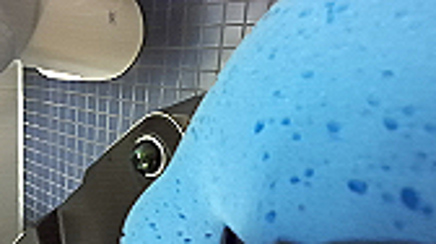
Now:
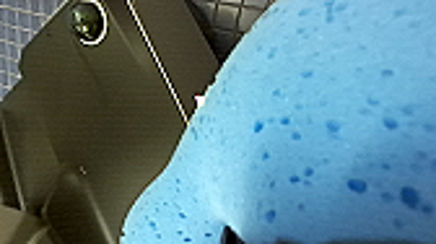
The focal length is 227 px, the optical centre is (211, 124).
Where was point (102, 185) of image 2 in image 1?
out of view
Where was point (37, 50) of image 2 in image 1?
[100, 172]
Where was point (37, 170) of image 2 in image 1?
out of view
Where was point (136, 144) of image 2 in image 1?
out of view
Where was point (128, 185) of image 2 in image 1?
out of view
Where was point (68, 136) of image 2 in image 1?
out of view
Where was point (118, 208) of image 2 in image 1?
out of view
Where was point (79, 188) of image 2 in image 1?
out of view
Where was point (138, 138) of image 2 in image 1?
out of view
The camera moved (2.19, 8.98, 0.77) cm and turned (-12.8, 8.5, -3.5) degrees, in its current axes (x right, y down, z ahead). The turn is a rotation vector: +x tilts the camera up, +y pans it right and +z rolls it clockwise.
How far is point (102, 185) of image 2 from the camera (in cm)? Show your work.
Same point in image 1: out of view, so can't triangulate
Depth by eye ≈ 30.0 cm
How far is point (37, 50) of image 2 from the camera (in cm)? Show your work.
Same point in image 1: (100, 172)
Lens distortion: small
With the camera's turn undone = (100, 172) rotated by (12.8, -8.5, 3.5) degrees = (56, 114)
Disparity in y = 114 − 50 = 64 px
Pixels from centre = 114 − 124 = -10 px
Depth = (focal length × move down − pixels from centre × move ahead) ÷ disparity = (227 × 8.98 − (-10) × 0.77) ÷ 64 = (2038.46 − (-7.7)) ÷ 64 = 2046.16 ÷ 64 = 32.0 cm
